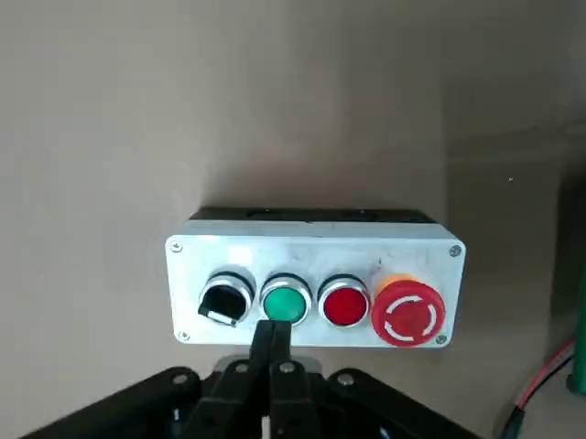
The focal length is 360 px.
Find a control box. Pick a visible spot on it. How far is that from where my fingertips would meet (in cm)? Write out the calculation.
Where the fingertips would meet: pixel (275, 339), depth ≈ 15.6 cm
Control box: pixel (357, 278), depth ≈ 20.0 cm
Forward = object depth − fingertip depth = 20.0 − 15.6 = 4.4 cm
Right of the fingertips ≈ 4.4 cm
Down from the fingertips ≈ -2.0 cm
Total distance = √(forward² + right² + down²) = √(4.4² + 4.4² + (-2.0)²) = 6.5 cm
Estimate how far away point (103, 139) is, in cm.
24.6
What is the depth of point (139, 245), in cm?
26.9
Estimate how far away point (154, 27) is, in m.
0.226
